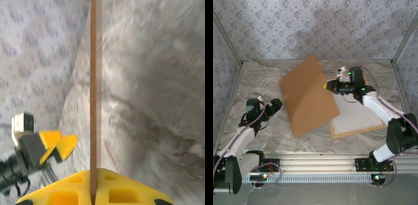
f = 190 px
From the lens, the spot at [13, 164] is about 0.355 meters away.
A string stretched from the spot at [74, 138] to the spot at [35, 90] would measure 0.360 meters.
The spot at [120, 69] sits 0.461 meters from the camera.
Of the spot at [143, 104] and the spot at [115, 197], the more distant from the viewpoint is the spot at [143, 104].
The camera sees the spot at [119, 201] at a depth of 0.072 meters.
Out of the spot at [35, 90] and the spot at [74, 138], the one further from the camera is the spot at [35, 90].
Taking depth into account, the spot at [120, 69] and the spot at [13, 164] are 0.316 meters apart.
